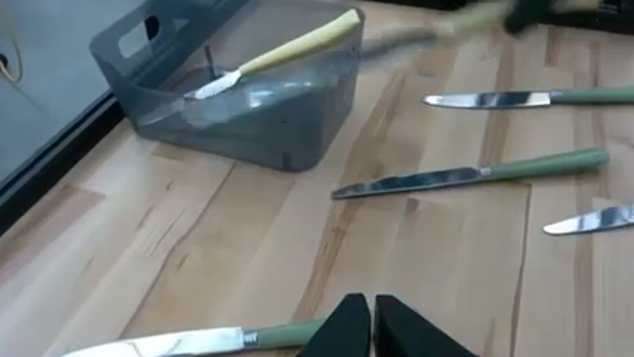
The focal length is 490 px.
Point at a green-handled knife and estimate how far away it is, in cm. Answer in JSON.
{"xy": [559, 164], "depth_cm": 37.7}
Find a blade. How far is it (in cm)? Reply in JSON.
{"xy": [221, 339], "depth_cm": 28.8}
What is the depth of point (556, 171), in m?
0.379
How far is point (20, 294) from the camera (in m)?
0.316
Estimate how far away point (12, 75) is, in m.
2.205
